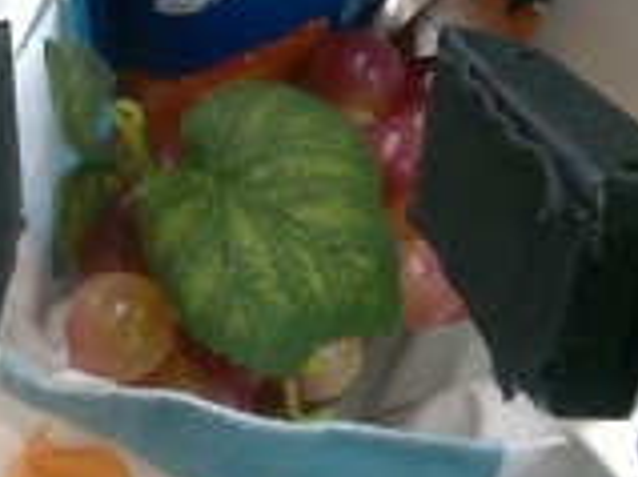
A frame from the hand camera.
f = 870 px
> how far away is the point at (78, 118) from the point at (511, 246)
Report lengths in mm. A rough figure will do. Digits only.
99
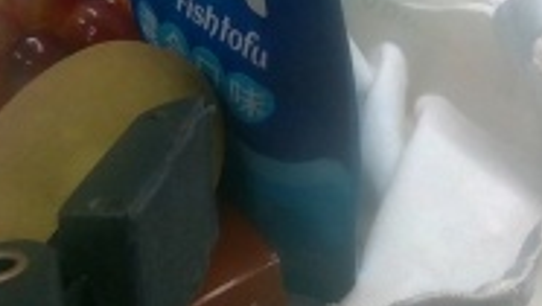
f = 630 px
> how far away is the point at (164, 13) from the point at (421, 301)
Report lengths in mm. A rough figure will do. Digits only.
102
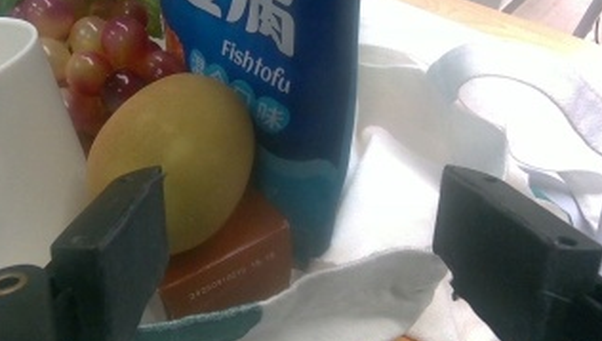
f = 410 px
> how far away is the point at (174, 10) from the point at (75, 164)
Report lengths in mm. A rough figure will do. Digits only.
81
